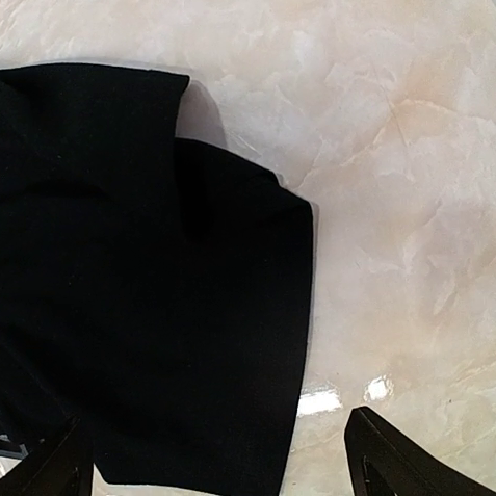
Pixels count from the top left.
The garment located at <89, 264> is positioned to the gripper's left.
The range from the camera to the garment located at <89, 264> is 17.0 centimetres.
